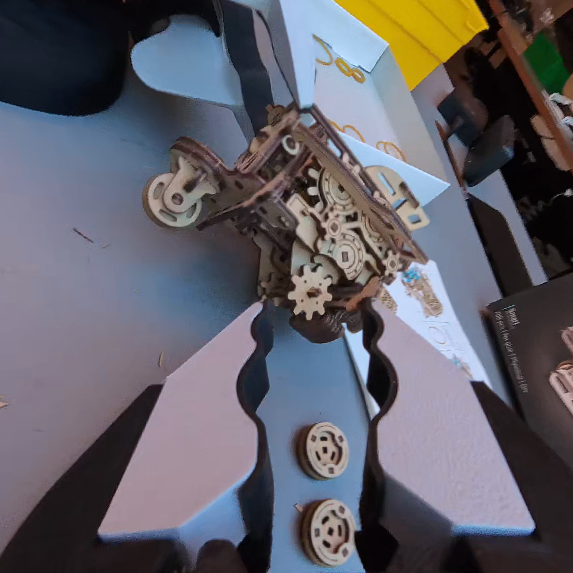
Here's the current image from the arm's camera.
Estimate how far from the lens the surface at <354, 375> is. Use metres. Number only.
0.22
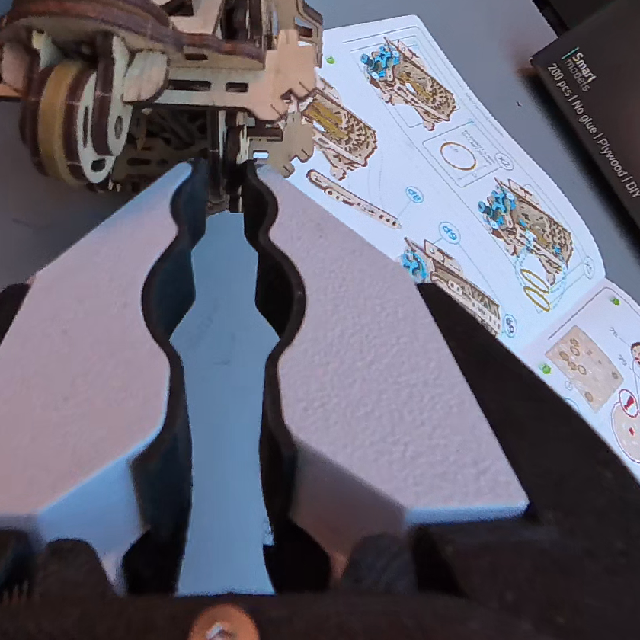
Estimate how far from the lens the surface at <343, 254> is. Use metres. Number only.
0.10
